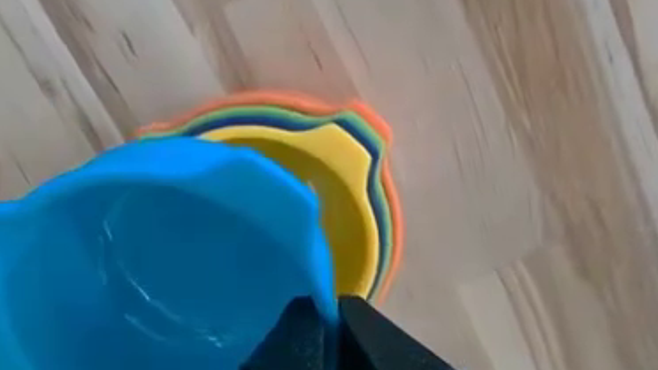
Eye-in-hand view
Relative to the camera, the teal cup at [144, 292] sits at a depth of 12.4 centimetres.
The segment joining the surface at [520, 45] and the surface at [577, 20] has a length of 2.0 centimetres.
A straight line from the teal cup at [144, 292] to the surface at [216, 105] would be 10.8 centimetres long.
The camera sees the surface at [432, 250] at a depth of 23.3 centimetres.
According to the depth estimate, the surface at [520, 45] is 21.1 centimetres from the camera.
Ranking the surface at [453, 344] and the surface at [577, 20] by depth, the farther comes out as the surface at [453, 344].
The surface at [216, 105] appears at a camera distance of 21.7 centimetres.
